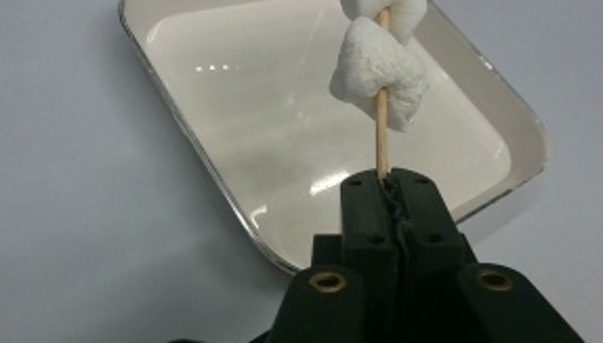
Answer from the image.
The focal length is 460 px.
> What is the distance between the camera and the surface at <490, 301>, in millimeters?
Around 64 mm.
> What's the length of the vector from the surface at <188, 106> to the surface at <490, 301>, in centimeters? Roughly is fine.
Around 15 cm.
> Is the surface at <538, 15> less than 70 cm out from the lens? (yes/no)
Yes.
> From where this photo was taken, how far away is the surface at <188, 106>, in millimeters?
Around 184 mm.
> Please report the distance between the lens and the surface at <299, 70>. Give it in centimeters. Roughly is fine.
Around 21 cm.
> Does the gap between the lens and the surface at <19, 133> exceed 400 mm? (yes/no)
No.
